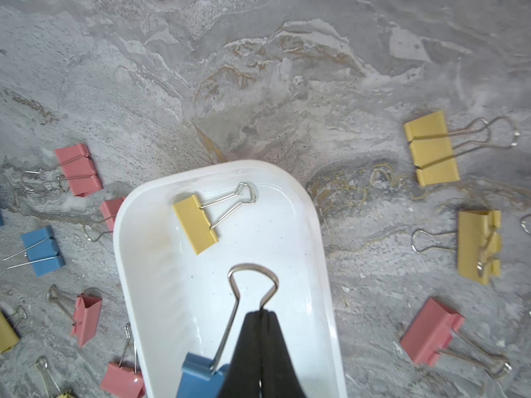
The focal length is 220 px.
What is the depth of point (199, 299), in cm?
24.0
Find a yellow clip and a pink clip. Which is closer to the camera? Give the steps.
Yellow clip: at (428, 136), depth ≈ 17.4 cm
Pink clip: at (77, 165), depth ≈ 24.6 cm
Comparison: 17.4 < 24.6
Closer to the camera: yellow clip
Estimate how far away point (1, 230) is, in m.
0.298
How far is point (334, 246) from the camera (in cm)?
21.1
